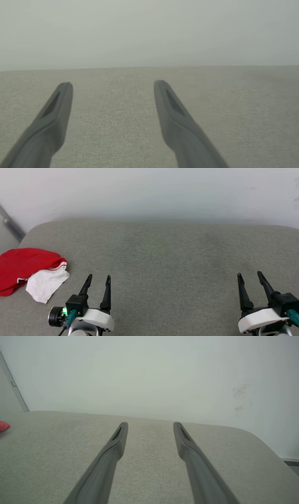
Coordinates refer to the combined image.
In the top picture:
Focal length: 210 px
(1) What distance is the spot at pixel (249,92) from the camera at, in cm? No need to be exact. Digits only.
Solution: 40
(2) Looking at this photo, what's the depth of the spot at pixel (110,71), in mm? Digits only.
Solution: 455
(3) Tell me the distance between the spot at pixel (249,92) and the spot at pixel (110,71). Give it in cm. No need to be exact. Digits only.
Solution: 28
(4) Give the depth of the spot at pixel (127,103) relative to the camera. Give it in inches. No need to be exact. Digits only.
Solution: 14
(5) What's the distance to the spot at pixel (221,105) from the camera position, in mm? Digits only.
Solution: 356
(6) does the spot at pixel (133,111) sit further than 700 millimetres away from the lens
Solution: No.
